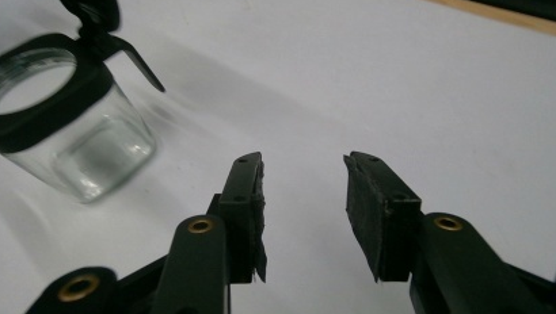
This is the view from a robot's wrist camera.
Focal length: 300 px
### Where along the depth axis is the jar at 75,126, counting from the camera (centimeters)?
16.5 cm from the camera.

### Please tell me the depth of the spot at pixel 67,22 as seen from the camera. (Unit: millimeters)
Looks like 365 mm.

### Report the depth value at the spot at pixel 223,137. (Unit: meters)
About 0.239 m from the camera.

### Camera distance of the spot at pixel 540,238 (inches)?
7.0 in or so.

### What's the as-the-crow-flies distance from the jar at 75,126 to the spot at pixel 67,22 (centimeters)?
About 29.1 cm.

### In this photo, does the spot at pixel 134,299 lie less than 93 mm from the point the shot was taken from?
yes

